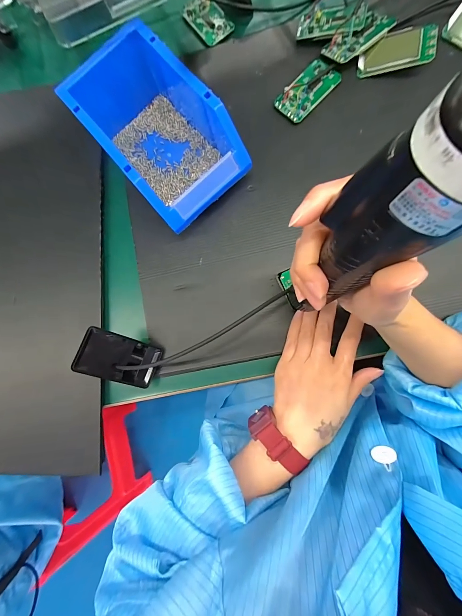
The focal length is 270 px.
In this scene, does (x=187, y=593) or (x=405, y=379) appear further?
(x=405, y=379)

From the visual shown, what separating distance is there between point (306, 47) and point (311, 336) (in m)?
0.35

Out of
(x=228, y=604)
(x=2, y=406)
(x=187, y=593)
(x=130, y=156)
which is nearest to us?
(x=228, y=604)

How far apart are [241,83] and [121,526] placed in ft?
1.75

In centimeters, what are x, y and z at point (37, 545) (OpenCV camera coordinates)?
(-42.9, 52.6, 60.1)

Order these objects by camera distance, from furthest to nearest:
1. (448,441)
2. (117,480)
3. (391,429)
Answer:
(117,480)
(391,429)
(448,441)

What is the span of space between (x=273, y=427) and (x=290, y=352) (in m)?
0.07

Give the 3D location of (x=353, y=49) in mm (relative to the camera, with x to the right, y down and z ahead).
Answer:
(138, -292, 306)

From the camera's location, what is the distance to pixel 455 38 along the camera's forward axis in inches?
12.05

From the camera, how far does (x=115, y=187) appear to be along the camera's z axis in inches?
13.81

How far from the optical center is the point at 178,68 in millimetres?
266

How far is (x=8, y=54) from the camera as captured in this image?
0.40 meters

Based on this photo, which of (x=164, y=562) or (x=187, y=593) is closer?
(x=187, y=593)

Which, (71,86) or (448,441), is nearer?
(448,441)

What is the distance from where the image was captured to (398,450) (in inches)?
9.65

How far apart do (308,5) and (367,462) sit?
528 millimetres

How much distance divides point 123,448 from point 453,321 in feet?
3.34

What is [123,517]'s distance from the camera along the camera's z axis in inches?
11.83

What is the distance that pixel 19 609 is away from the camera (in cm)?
54.6

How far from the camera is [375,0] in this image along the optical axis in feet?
1.09

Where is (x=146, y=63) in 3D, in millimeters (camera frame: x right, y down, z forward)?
(-97, -280, 310)

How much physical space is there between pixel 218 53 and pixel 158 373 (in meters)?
0.41

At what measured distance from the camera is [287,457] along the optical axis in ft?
0.82
